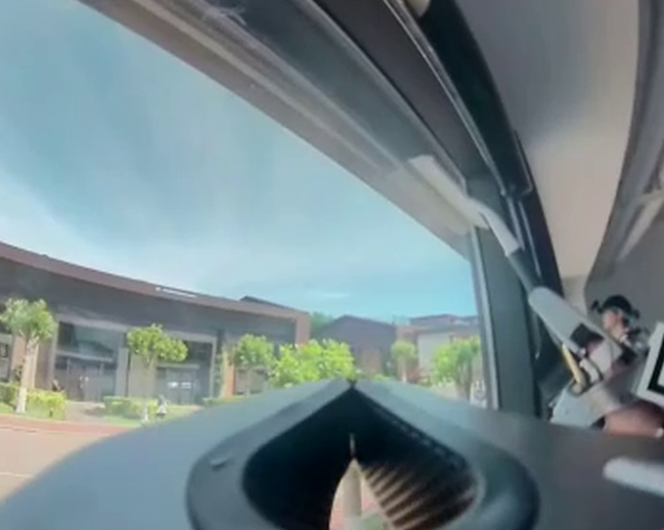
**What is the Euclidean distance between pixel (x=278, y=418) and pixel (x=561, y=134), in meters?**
0.656m

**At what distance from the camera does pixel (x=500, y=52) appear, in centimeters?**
31.2cm

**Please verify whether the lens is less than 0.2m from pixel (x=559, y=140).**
no

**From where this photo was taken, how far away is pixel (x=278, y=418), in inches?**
3.2in

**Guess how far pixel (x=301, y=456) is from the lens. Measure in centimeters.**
8.0cm

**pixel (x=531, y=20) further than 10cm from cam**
yes

